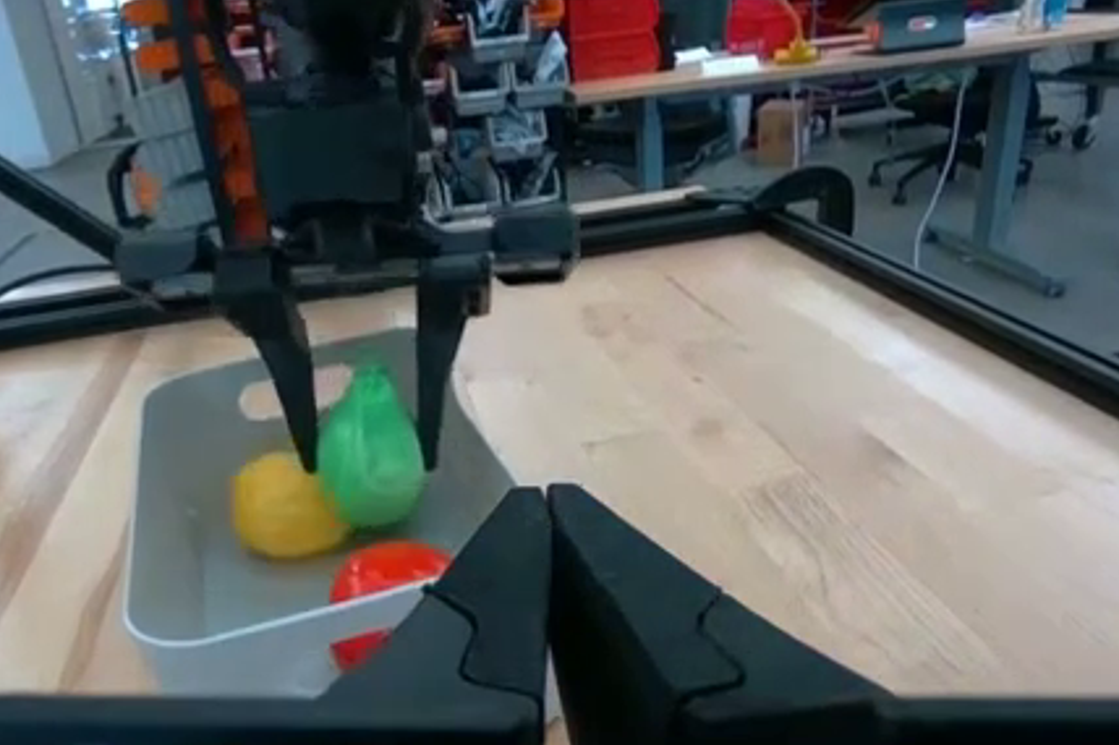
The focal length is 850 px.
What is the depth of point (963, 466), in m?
0.390
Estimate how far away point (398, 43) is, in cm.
32.1
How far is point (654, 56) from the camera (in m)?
2.203
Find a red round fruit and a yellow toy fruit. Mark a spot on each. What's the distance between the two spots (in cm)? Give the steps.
Red round fruit: pixel (388, 565), depth ≈ 28.7 cm
Yellow toy fruit: pixel (288, 526), depth ≈ 36.2 cm
Gap in the image plane ≈ 4.8 cm
Depth gap = 36.2 − 28.7 = 7.5 cm
Distance = √(gap in the image plane² + depth gap²) = √(4.8² + 7.5²) = 8.9 cm
